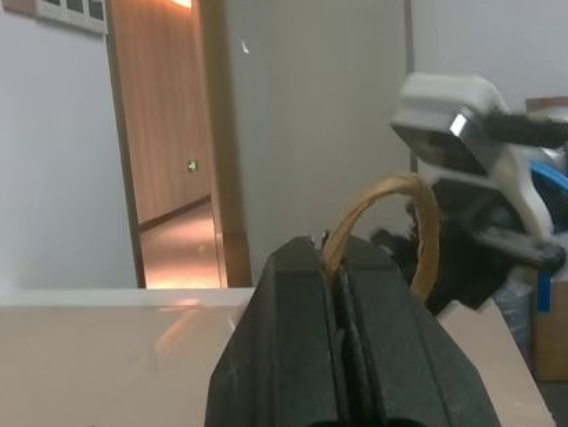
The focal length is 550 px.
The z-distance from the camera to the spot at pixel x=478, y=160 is 9.3 inches.
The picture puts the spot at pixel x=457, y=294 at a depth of 10.6 inches.
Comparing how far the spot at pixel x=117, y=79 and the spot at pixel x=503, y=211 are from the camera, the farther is the spot at pixel x=117, y=79.
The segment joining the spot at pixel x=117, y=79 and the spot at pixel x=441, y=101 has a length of 45.6 inches.
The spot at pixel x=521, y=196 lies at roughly 9.8 inches from the camera.
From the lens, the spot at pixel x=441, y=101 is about 9.1 inches away.
